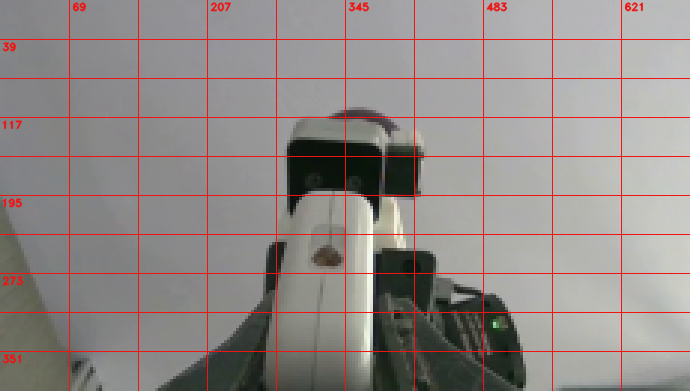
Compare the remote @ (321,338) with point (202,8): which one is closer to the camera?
remote @ (321,338)
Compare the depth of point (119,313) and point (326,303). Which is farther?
point (119,313)
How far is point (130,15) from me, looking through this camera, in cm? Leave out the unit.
68.9
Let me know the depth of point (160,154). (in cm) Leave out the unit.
72.6
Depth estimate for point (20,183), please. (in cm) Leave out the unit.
70.3
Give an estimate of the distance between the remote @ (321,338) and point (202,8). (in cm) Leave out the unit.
67.1
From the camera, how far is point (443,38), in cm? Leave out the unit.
74.1
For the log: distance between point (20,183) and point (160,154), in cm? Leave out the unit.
16.6
